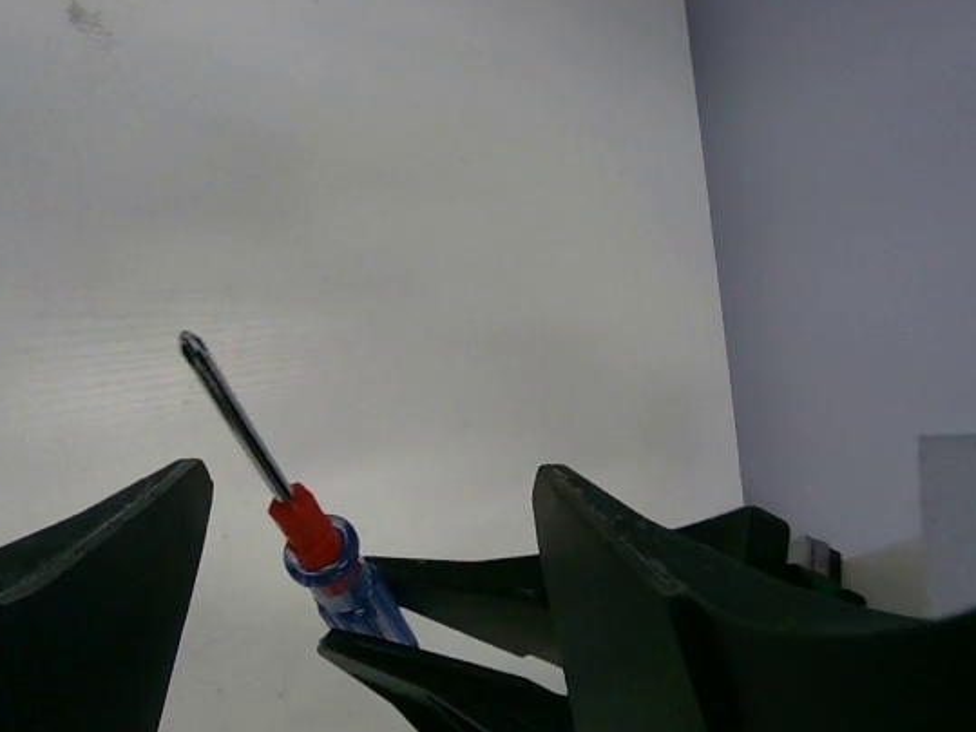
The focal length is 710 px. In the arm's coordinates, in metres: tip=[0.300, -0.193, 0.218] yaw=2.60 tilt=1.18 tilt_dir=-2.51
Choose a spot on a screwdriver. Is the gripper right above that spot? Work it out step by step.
Screwdriver: at (306, 520)
Spot straight below the gripper: (59, 481)
Gap right in the image ≈ 0.004 m
Gap up in the image ≈ -0.010 m
Image right, in the arm's axes = (cos(yaw), sin(yaw)) = (cos(2.60), sin(2.60)) = (-0.857, 0.516)
Image up, in the arm's axes = (-sin(yaw), cos(yaw)) = (-0.516, -0.857)
Move = gap right · image right + gap up · image up = 0.004 · (-0.857, 0.516) + (-0.010) · (-0.516, -0.857) = (0.002, 0.011) m
New position = tip + move = (0.300, -0.193) + (0.002, 0.011) = (0.302, -0.182) m
Length of the move = √(0.002² + 0.011²) = 0.011 m
Lined up (within 0.02 m)? 0.011 < 0.02, so yes
